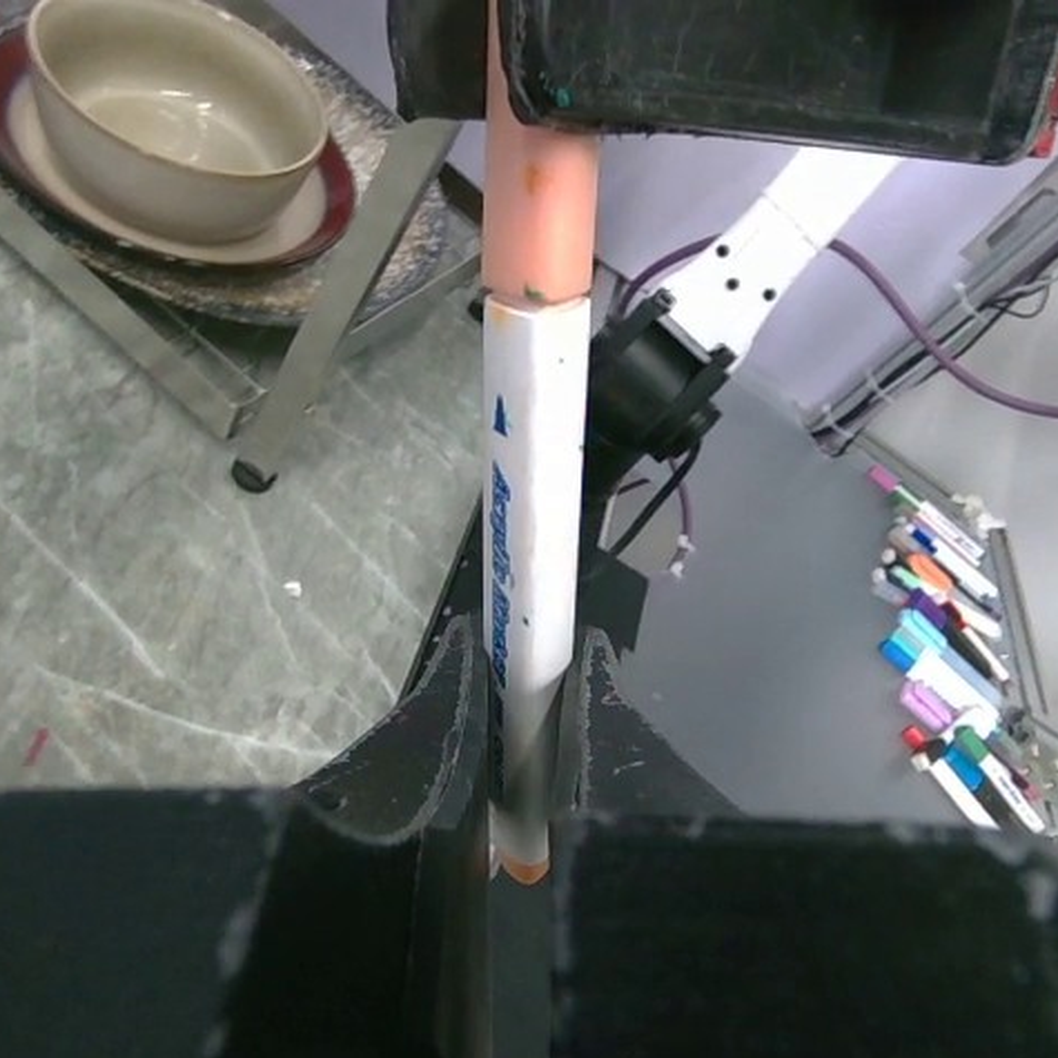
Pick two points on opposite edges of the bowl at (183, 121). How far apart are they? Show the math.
Actual size ~ 14.0 cm
Edges: (41, 121), (326, 121)
Size in pixels = 326 - 41 = 285 px
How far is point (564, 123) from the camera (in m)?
0.082
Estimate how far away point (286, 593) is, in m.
0.444
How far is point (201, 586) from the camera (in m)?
0.420
